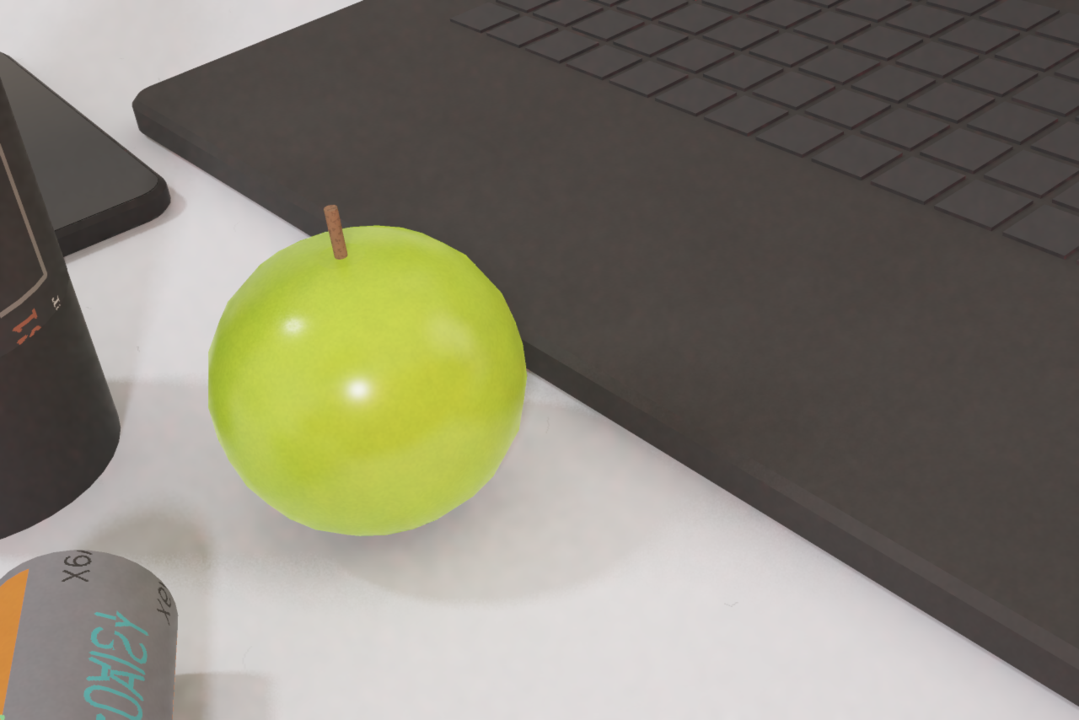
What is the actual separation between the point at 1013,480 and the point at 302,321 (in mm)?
132

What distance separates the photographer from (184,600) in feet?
0.934

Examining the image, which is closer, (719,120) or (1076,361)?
(1076,361)

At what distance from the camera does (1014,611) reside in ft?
0.797

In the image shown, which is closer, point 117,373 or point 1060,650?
point 1060,650

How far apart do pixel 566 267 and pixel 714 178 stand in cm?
5.2

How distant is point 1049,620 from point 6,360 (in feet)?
0.654

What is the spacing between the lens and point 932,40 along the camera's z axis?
422 millimetres

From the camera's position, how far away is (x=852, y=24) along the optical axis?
43.5 cm

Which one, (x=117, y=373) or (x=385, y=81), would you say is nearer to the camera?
(x=117, y=373)

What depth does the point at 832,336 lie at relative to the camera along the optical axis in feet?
1.020

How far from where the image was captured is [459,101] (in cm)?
42.5

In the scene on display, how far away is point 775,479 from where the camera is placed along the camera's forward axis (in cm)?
27.7

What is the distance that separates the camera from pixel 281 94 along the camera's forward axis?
0.443m

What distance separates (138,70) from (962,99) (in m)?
0.273

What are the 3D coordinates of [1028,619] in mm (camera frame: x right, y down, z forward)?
(80, 42, 241)

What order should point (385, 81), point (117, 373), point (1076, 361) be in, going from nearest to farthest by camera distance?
1. point (1076, 361)
2. point (117, 373)
3. point (385, 81)

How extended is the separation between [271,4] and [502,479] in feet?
0.963

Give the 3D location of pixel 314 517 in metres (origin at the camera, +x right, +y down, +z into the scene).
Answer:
(-0.042, 0.029, 0.273)

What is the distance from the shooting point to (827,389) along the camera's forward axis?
0.297 m

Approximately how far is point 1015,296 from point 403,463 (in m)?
0.141

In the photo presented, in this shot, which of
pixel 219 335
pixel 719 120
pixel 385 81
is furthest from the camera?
pixel 385 81

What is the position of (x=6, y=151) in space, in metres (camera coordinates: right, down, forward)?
(-0.102, -0.040, 0.282)
